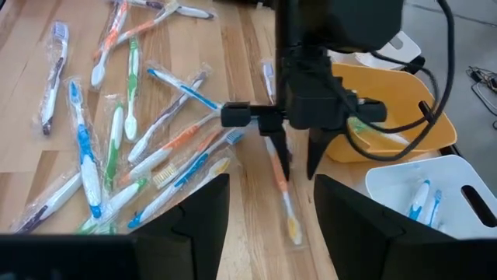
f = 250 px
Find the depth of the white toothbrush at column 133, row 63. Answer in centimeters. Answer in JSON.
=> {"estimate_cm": 36.4}
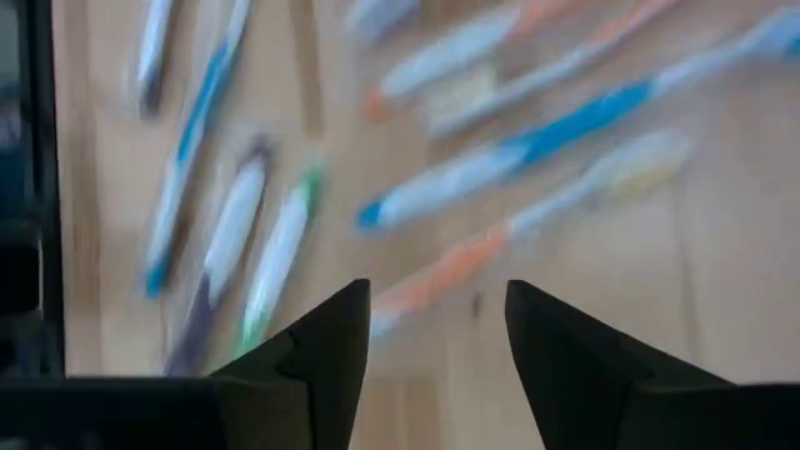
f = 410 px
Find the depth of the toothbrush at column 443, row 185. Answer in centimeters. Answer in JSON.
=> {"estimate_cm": 15.7}
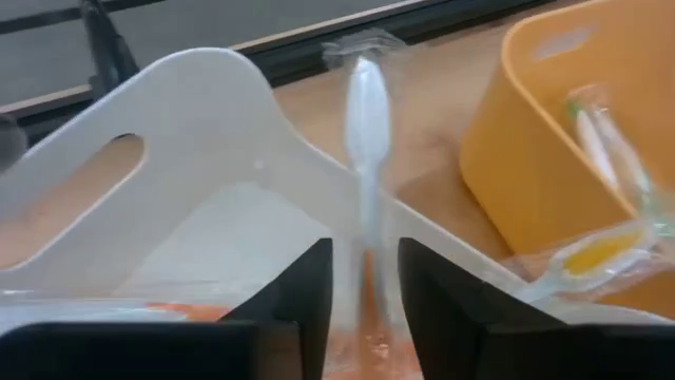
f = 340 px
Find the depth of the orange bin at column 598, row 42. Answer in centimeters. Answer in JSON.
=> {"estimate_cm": 18.9}
